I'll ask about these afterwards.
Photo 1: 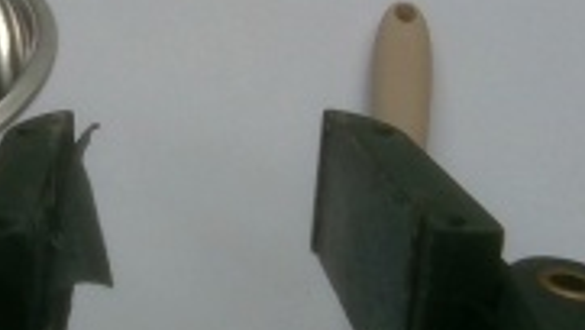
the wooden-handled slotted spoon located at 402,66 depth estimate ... 29.3 centimeters
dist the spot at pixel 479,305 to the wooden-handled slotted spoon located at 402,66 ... 22.3 centimeters
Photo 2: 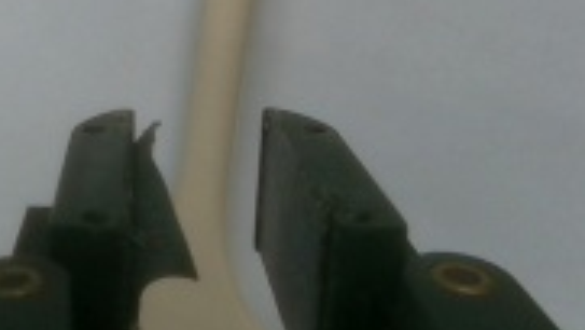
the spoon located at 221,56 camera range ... 19.1 centimeters
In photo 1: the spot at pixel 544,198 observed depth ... 27.9 centimeters
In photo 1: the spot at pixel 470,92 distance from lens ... 31.1 centimeters
